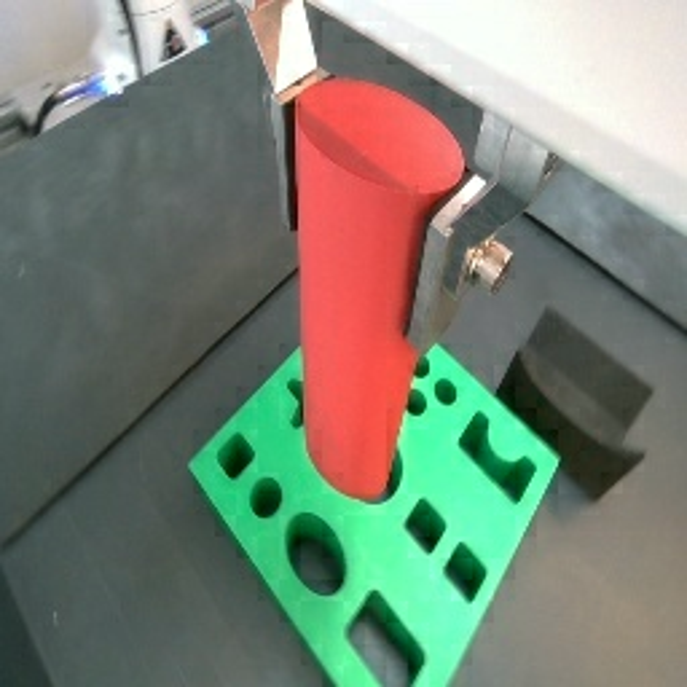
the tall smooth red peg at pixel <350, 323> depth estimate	0.15 metres
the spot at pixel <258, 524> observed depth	0.34 metres
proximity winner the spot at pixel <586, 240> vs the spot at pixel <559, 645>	The spot at pixel <559, 645>
